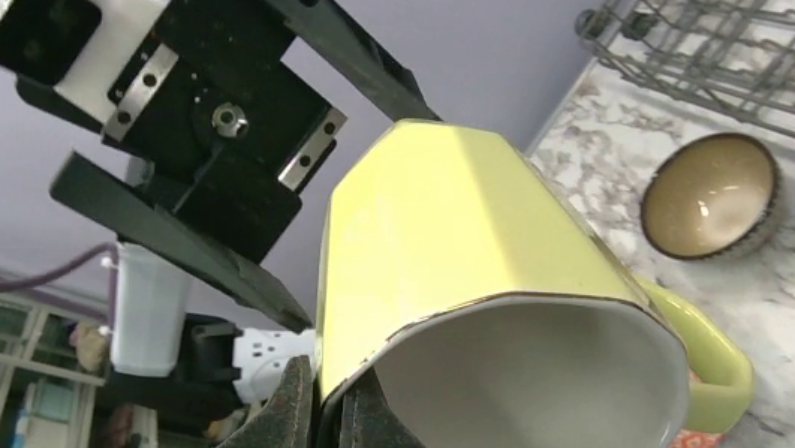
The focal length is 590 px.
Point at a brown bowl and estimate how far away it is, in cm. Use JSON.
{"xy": [711, 203], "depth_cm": 52.4}
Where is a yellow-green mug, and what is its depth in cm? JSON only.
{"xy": [532, 363], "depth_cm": 16.1}
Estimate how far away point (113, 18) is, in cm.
24.5
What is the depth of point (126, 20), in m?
0.247
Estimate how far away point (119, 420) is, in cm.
284.9
